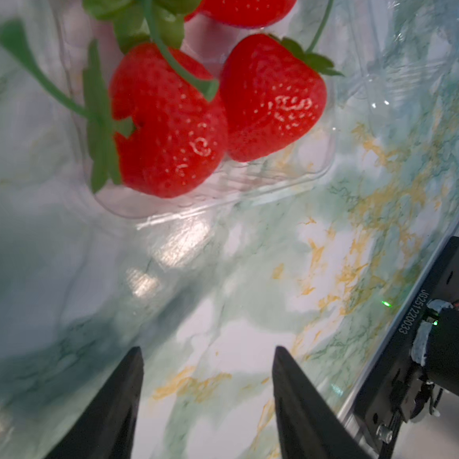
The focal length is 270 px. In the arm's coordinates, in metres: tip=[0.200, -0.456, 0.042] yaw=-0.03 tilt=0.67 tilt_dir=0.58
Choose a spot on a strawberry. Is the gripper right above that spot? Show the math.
Strawberry: at (172, 150)
Spot straight below the gripper: (172, 332)
Gap right in the picture ≈ -0.014 m
Gap up in the picture ≈ 0.069 m
Picture right, in the arm's axes = (cos(yaw), sin(yaw)) = (cos(-0.03), sin(-0.03)) = (1.000, -0.030)
Picture up, in the arm's axes = (-sin(yaw), cos(yaw)) = (0.030, 1.000)
Move = gap right × picture right + gap up × picture up = -0.014 × (1.000, -0.030) + 0.069 × (0.030, 1.000) = (-0.012, 0.069) m
New position = tip + move = (0.200, -0.456) + (-0.012, 0.069) = (0.188, -0.387) m
Distance to move = √((-0.012)² + 0.069²) = 0.070 m
Lined up (within 0.02 m)? 0.070 ≥ 0.02, so no
